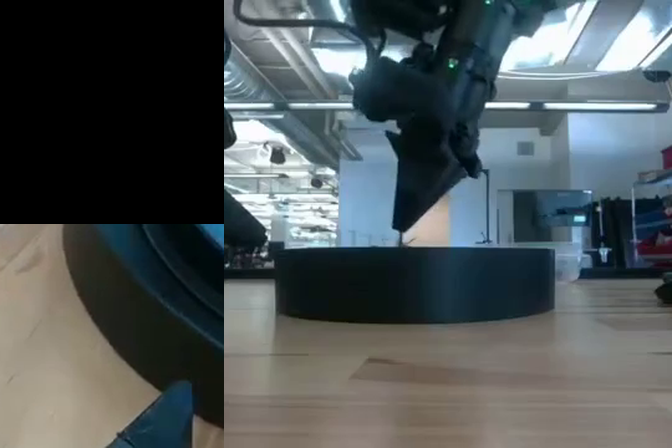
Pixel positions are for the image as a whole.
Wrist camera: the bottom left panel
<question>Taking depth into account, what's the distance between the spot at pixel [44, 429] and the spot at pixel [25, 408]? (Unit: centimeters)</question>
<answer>About 0.9 cm apart.</answer>
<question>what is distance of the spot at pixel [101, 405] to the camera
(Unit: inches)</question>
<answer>Estimated at 6.0 in.</answer>
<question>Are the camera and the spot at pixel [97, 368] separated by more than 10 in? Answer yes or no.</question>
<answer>no</answer>
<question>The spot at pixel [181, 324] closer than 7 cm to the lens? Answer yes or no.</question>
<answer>no</answer>
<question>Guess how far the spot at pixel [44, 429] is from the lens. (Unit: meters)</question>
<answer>Roughly 0.142 m from the viewpoint.</answer>
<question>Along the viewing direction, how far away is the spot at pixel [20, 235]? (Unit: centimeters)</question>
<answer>It's 18.5 cm away.</answer>
